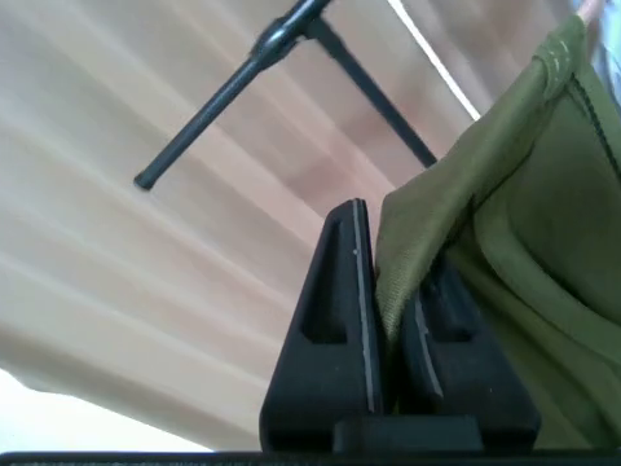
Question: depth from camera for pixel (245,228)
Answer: 95.2 centimetres.

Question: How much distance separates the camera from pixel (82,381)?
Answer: 126.9 centimetres.

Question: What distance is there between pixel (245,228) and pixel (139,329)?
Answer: 43.8 centimetres.

